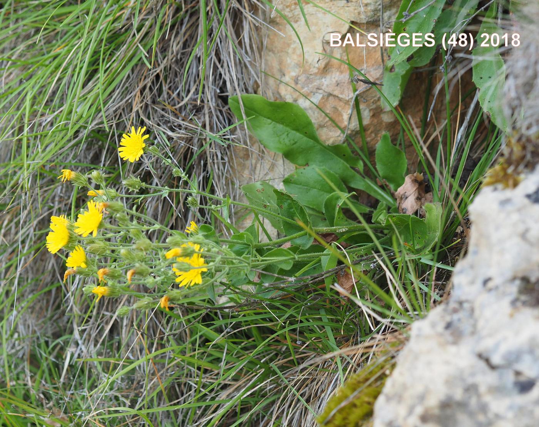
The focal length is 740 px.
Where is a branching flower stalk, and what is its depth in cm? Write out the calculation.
Position in the image: (176, 258)
Opposite edges: (52, 229), (383, 242)
Span in pixels = √((383 - 52)² + (242 - 229)²) = 331 px
Real span ≈ 22.0 cm
Depth = focal length × real span / span in pixels = 740 × 22.0 / 331 = 49.2 cm
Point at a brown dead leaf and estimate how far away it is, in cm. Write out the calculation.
Position in the image: (412, 195)
Opposite edges: (406, 213), (419, 173)
Span in pixels = √((419 - 406)² + (213 - 173)²) = 42 px
Real span ≈ 3.4 cm
Depth = focal length × real span / span in pixels = 740 × 3.4 / 42 = 59.9 cm
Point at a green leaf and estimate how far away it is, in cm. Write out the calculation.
Position in the image: (301, 139)
Opposite edges: (230, 97), (393, 201)
Span in pixels = √((393 - 230)² + (201 - 97)²) = 193 px
Real span ≈ 16.1 cm
Depth = focal length × real span / span in pixels = 740 × 16.1 / 193 = 61.7 cm
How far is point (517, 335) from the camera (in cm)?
35.4
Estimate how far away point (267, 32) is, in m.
0.655
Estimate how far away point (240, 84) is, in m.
0.649
